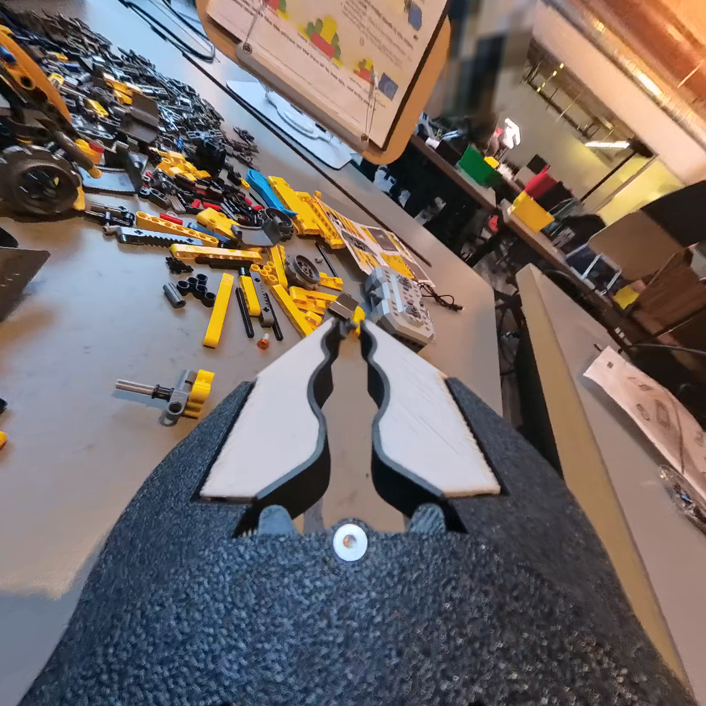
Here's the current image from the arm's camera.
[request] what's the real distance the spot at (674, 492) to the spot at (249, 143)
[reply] 59.6 cm.
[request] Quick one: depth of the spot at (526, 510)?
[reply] 6.0 cm.
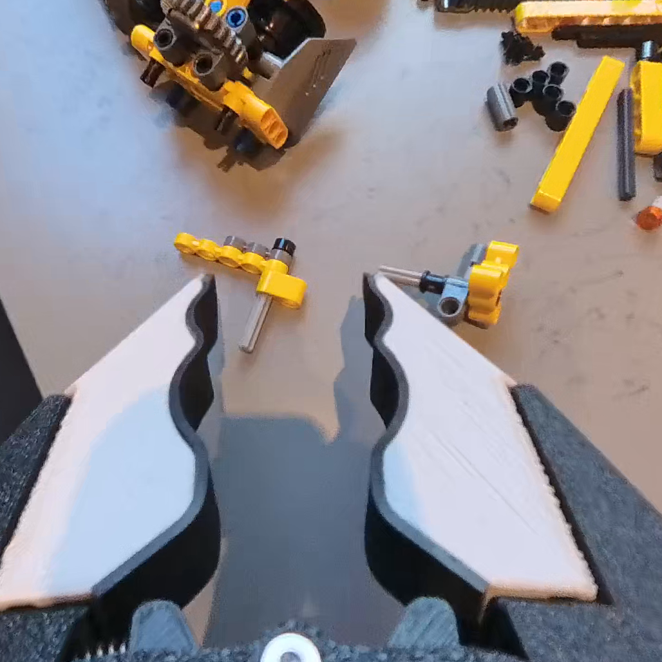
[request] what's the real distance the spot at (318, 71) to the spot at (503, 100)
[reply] 6.9 cm.
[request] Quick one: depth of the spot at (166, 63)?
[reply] 16.6 cm.
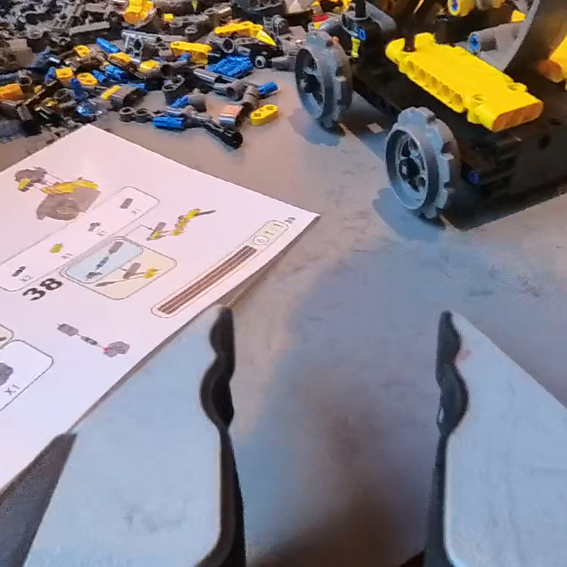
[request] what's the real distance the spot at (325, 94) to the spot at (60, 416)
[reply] 17.6 cm.
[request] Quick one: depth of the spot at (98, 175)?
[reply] 25.8 cm.
